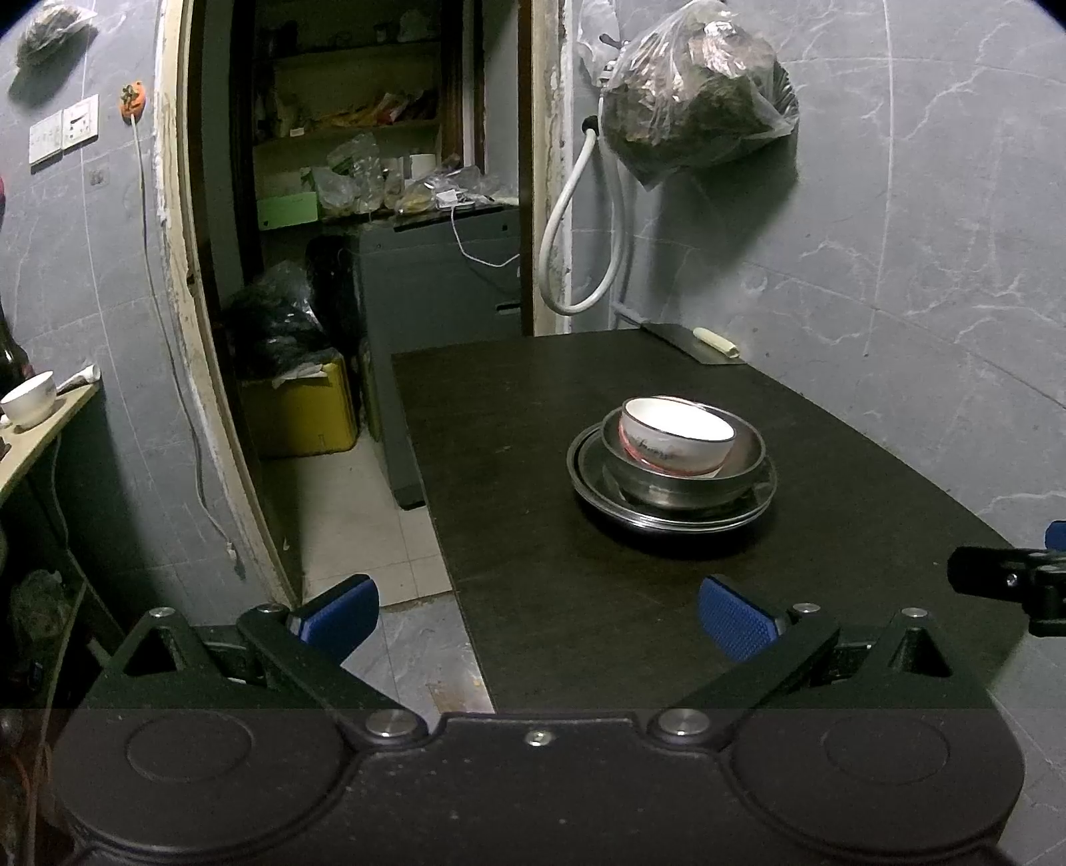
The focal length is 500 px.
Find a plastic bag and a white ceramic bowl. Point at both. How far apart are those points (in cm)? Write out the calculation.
Plastic bag: pixel (697, 94), depth ≈ 43.7 cm
White ceramic bowl: pixel (675, 434), depth ≈ 31.7 cm
Gap across the image ≈ 41.2 cm
Depth gap = 43.7 - 31.7 = 12.0 cm
Straight-line distance = sqrt(gap across the image^2 + depth gap^2) = sqrt(41.2^2 + 12.0^2) = 42.9 cm
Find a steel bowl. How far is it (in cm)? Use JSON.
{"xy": [664, 491], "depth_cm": 32.5}
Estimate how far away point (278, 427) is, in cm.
167.4
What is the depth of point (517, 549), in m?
0.339
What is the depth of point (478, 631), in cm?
27.8
